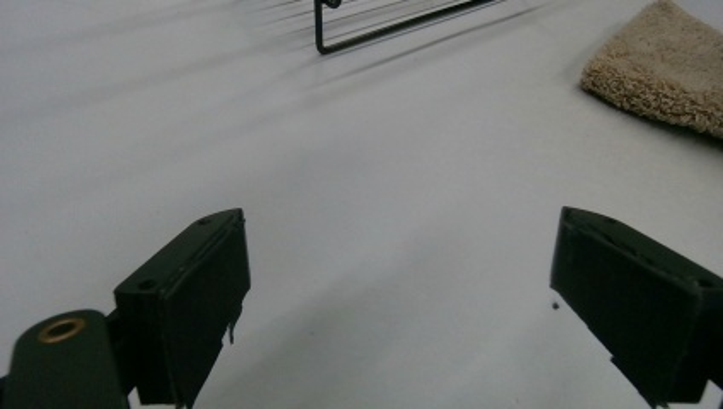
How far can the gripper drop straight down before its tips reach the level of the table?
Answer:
1.5 inches
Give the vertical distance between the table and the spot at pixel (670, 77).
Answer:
0.6 inches
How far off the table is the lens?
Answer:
5.2 inches
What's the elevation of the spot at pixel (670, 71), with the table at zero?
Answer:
0.6 inches
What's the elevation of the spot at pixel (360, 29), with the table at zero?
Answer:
0.0 inches
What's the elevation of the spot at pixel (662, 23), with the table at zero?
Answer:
0.8 inches
